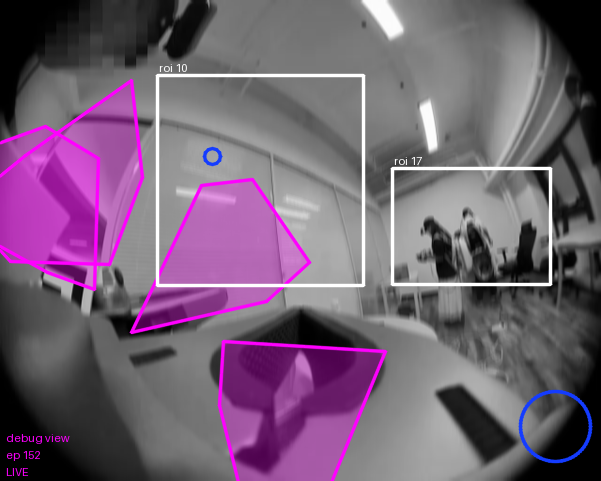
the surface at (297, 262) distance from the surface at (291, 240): 0.19 m.
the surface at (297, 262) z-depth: 1.13 m.
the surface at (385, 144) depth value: 2.25 m.
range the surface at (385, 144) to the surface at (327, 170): 1.57 m.
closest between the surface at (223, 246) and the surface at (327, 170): The surface at (223, 246).
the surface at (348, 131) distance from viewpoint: 2.02 m.
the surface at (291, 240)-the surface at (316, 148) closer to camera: The surface at (291, 240).
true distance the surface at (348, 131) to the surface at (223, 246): 2.61 m.
